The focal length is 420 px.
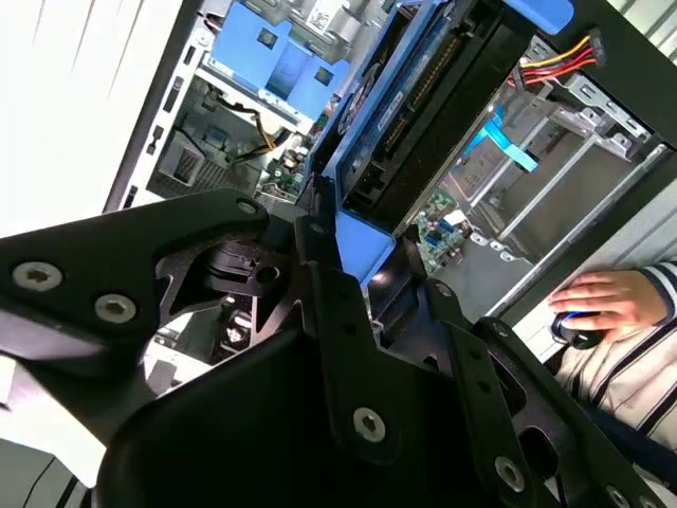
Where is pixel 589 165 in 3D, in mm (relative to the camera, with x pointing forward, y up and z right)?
(375, 78, 229)

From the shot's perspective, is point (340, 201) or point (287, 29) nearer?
point (340, 201)

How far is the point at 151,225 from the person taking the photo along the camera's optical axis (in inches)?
3.33

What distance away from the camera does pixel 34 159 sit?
0.995 ft

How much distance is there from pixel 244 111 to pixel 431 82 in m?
0.356

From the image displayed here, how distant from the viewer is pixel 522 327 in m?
0.614

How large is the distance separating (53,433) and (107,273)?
0.083 feet

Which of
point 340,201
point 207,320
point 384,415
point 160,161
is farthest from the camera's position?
point 207,320

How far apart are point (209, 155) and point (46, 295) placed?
408 mm

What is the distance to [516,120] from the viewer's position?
351 mm

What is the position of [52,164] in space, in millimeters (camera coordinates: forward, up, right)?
(306, 64, -210)

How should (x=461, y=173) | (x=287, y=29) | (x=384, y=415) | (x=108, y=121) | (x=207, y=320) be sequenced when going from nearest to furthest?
(x=384, y=415) < (x=287, y=29) < (x=108, y=121) < (x=461, y=173) < (x=207, y=320)

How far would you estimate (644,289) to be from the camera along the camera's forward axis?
20.76 inches

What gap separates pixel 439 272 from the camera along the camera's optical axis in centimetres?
53.5

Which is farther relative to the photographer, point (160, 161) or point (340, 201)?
point (160, 161)

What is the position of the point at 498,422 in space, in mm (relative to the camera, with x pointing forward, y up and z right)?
(79, -32, 31)

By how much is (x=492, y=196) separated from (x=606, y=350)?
0.293 meters

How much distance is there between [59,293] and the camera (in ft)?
0.207

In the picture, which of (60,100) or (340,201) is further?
(60,100)

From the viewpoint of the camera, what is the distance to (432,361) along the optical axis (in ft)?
0.338

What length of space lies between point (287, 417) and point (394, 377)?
25 mm

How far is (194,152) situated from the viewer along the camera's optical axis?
0.319 metres

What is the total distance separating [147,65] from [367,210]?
0.218 m
